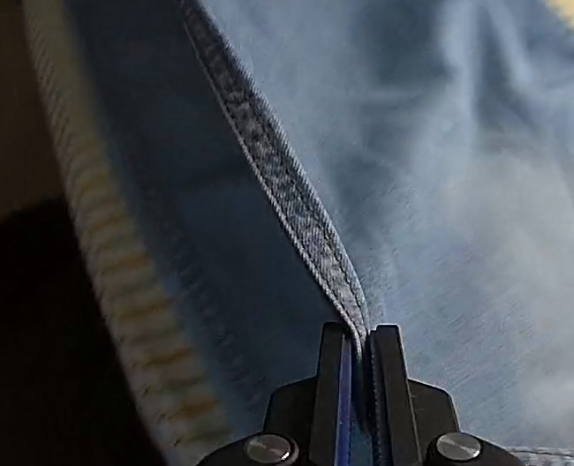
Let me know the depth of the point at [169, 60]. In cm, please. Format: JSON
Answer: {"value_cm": 22.9}
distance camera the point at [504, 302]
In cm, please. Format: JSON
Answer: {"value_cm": 18.9}
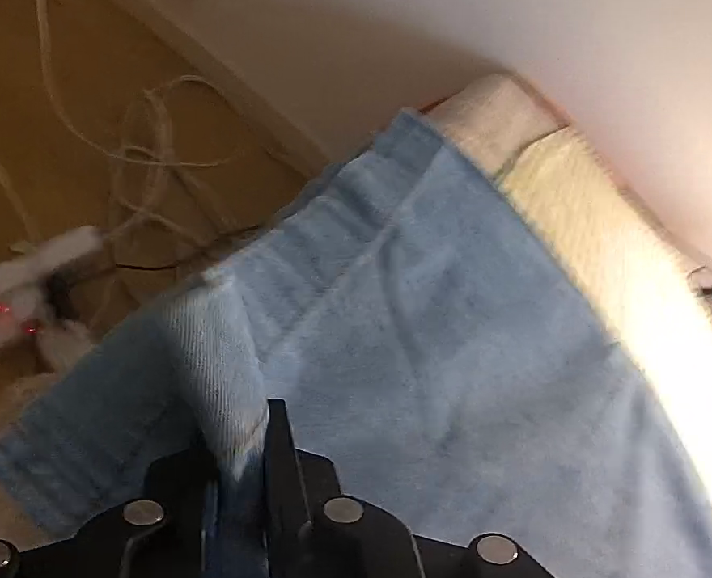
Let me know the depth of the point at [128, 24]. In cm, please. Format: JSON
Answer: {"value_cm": 73.7}
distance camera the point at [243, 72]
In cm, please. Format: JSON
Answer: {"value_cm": 74.2}
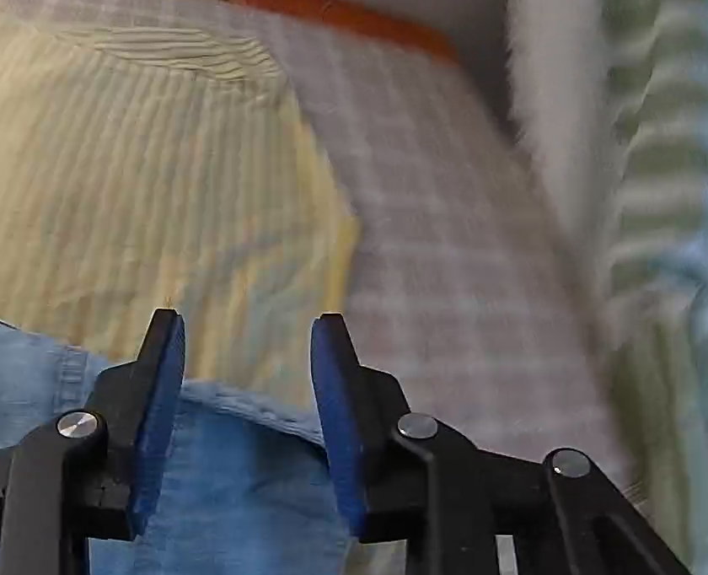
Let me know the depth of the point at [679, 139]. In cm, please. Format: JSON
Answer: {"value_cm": 36.1}
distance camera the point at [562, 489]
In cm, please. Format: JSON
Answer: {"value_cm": 7.2}
